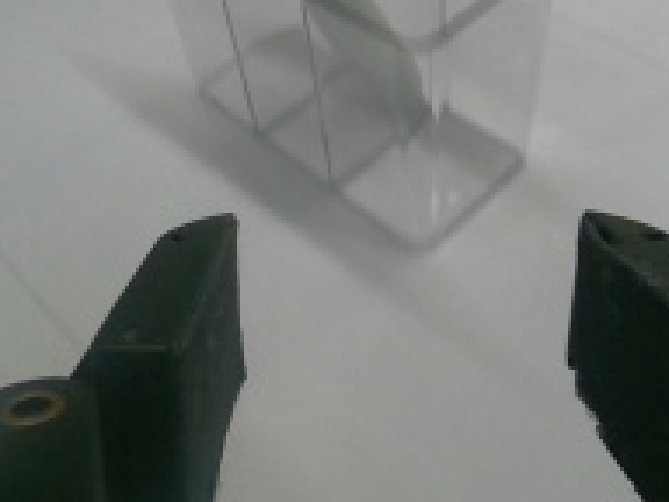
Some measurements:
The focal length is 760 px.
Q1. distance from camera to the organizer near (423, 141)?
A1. approx. 20.6 centimetres

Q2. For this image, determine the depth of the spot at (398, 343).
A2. approx. 23.3 centimetres

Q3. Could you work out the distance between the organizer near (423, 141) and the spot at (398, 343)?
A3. approx. 6.4 centimetres

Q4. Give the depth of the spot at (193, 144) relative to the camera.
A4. approx. 29.3 centimetres

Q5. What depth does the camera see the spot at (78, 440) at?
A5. approx. 6.3 centimetres

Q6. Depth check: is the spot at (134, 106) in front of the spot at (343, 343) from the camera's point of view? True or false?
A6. false

